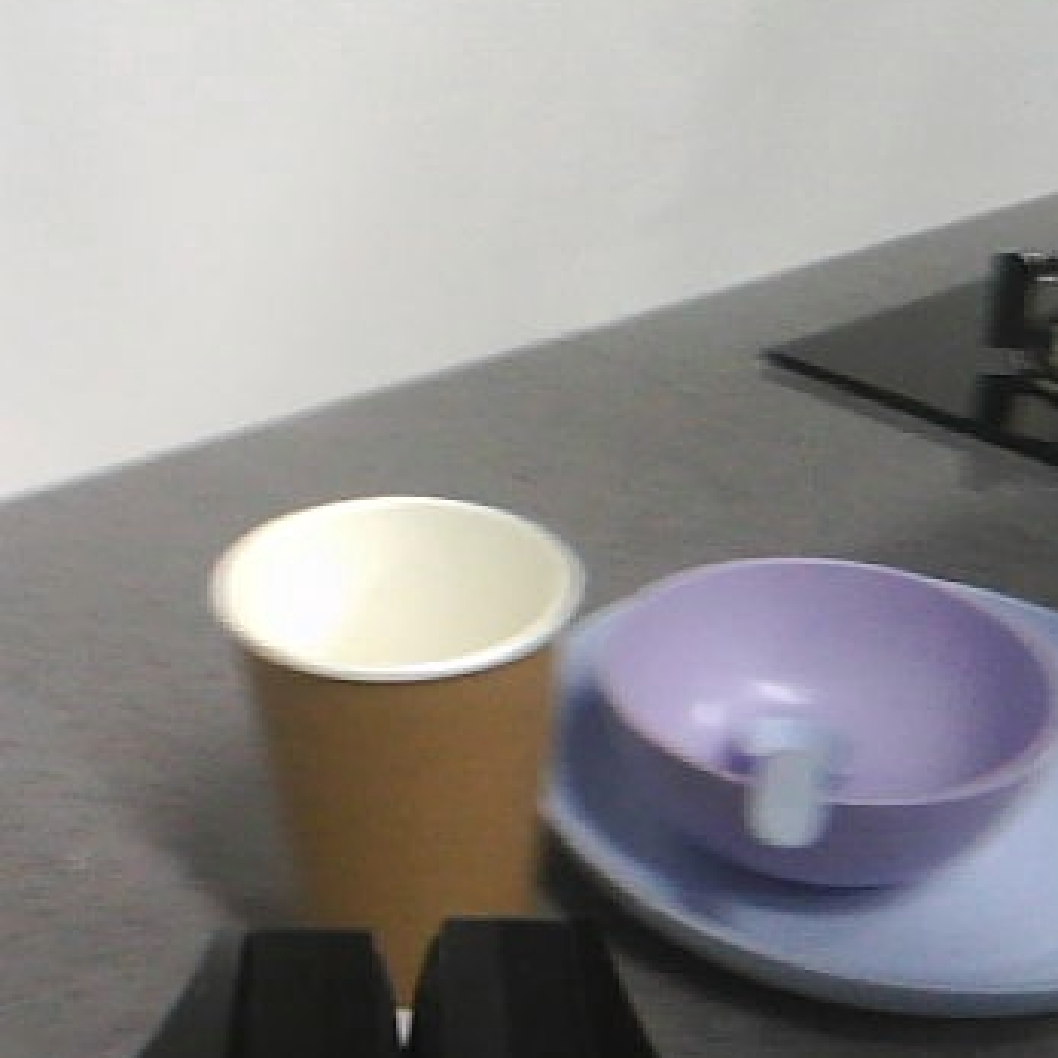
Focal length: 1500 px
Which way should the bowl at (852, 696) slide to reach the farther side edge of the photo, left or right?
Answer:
Left.
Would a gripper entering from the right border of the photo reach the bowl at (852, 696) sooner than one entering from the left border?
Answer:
Yes.
